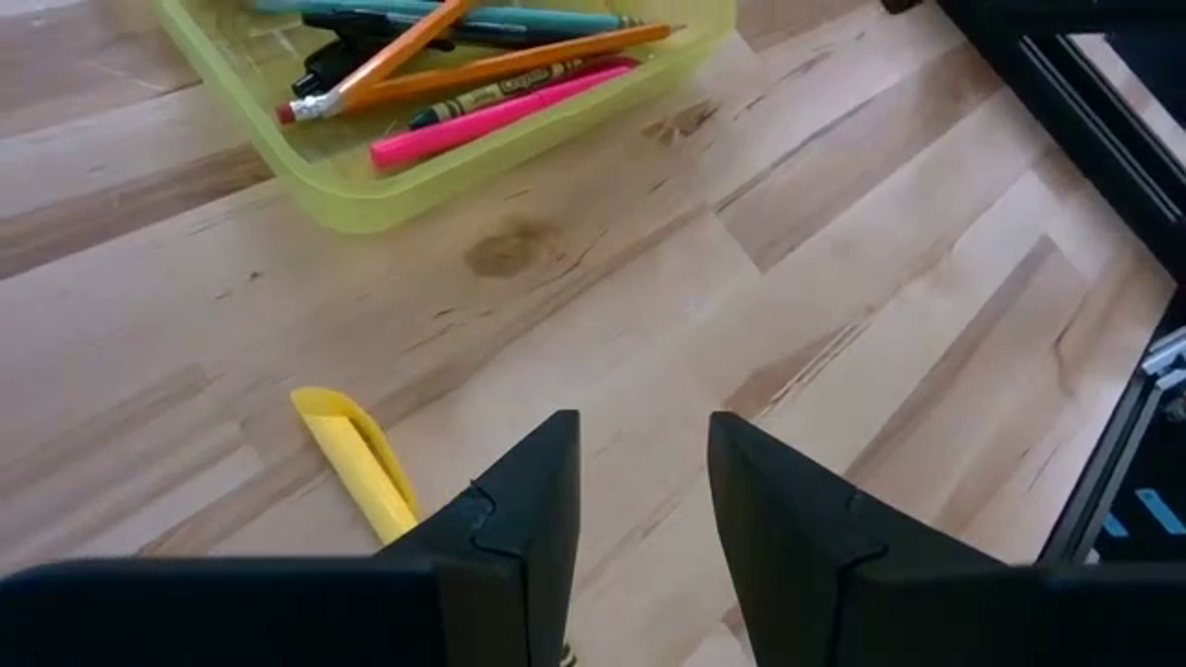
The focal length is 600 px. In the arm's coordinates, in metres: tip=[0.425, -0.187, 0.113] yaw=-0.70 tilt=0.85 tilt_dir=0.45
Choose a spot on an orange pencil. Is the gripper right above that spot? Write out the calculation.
Orange pencil: pixel (512, 63)
Going straight down, the gripper lands at: (492, 514)
Offset right in the image ≈ -0.010 m, after correcting for the viewing angle (in raw pixels, the point is right of the landing spot)
Offset up in the image ≈ 0.180 m
Image right, in the arm's axes = (cos(yaw), sin(yaw)) = (cos(-0.70), sin(-0.70)) = (0.765, -0.644)
Image up, in the arm's axes = (-sin(yaw), cos(yaw)) = (0.644, 0.765)
Move = offset right × image right + offset up × image up = -0.010 × (0.765, -0.644) + 0.180 × (0.644, 0.765) = (0.108, 0.144) m
New position = tip + move = (0.425, -0.187) + (0.108, 0.144) = (0.533, -0.043) m
Length of the move = √(0.108² + 0.144²) = 0.180 m
Lined up (within 0.02 m)? 0.180 ≥ 0.02, so no
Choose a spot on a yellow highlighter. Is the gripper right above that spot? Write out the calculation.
Yellow highlighter: pixel (347, 434)
Going straight down, the gripper lands at: (492, 514)
Offset right in the image ≈ -0.049 m
Offset up in the image ≈ 0.020 m
Image right, in the arm's axes = (cos(yaw), sin(yaw)) = (cos(-0.70), sin(-0.70)) = (0.765, -0.644)
Image up, in the arm's axes = (-sin(yaw), cos(yaw)) = (0.644, 0.765)
Move = offset right × image right + offset up × image up = -0.049 × (0.765, -0.644) + 0.020 × (0.644, 0.765) = (-0.025, 0.047) m
New position = tip + move = (0.425, -0.187) + (-0.025, 0.047) = (0.400, -0.140) m
Length of the move = √((-0.025)² + 0.047²) = 0.053 m
Lined up (within 0.02 m)? 0.053 ≥ 0.02, so no
